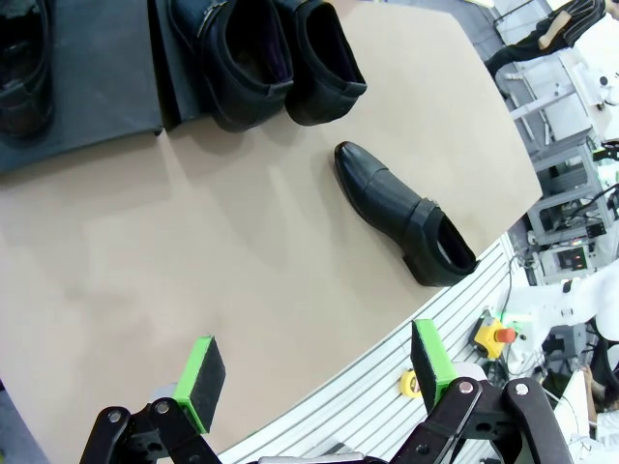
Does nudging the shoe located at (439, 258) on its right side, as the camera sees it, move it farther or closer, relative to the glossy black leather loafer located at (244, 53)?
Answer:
closer
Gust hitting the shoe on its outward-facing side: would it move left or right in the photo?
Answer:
left
